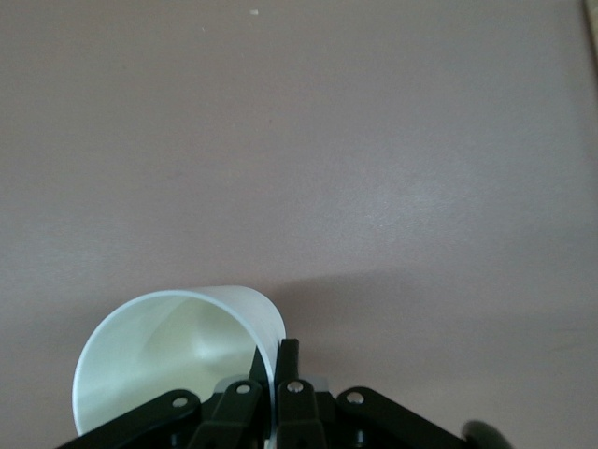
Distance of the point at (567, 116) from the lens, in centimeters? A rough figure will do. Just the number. 24
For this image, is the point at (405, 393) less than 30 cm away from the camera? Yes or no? yes
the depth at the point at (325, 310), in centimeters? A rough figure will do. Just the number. 24
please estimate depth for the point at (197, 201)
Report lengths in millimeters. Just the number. 254
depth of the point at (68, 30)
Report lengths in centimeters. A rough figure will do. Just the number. 27
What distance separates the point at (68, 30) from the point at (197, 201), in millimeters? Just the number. 166
